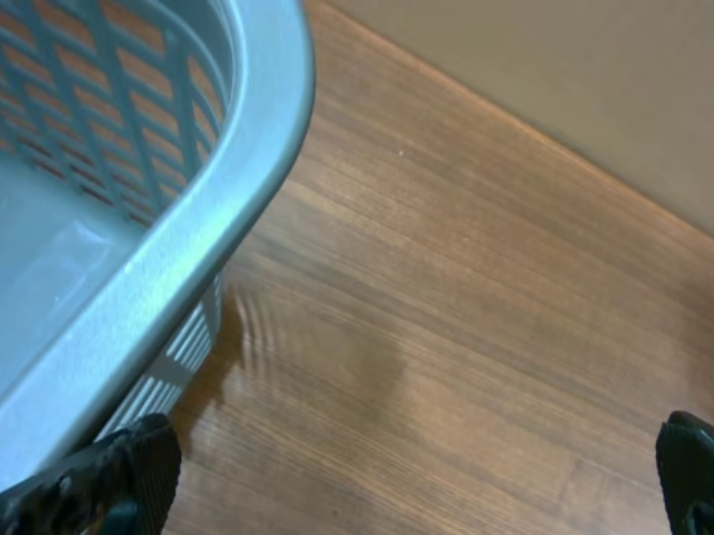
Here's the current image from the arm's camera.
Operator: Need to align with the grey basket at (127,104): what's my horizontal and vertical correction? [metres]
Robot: left: 0.134 meters and up: 0.044 meters
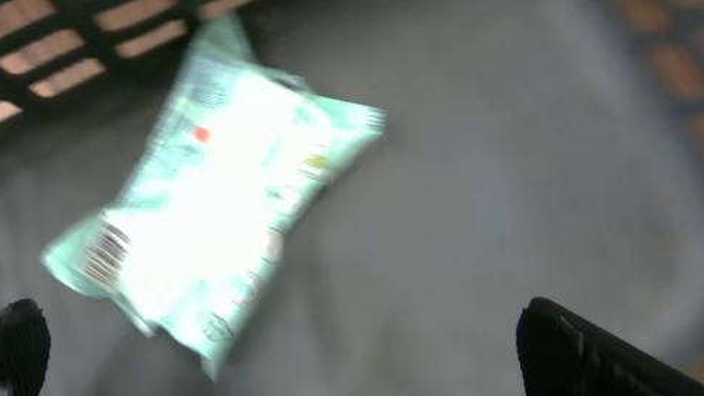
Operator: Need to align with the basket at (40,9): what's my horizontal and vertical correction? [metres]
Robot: left: 0.082 meters and up: 0.048 meters
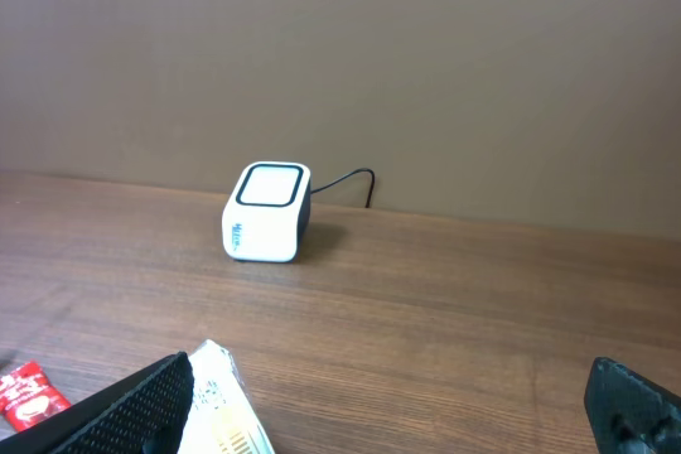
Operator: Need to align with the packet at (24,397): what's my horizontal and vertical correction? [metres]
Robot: left: 0.260 meters and down: 0.160 meters
